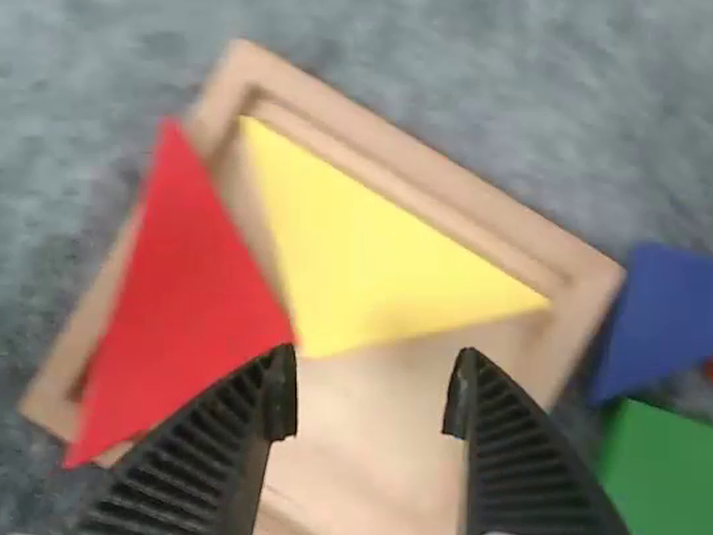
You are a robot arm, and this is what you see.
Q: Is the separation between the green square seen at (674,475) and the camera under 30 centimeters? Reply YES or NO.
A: YES
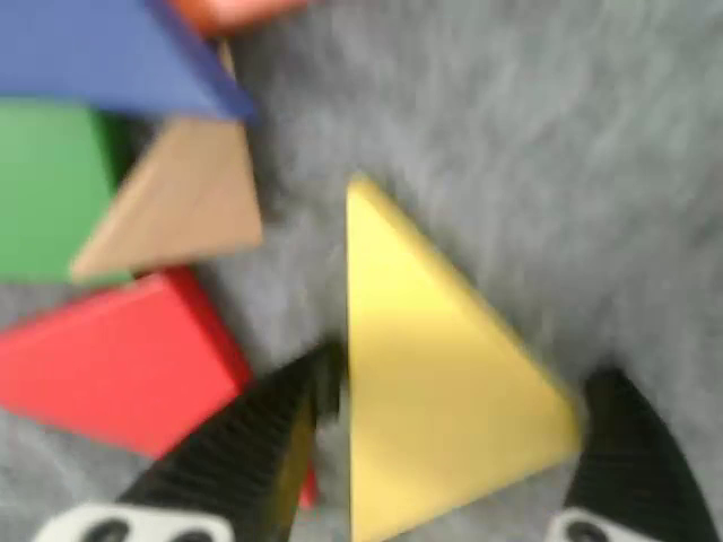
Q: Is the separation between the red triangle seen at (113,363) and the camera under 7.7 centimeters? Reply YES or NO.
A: NO
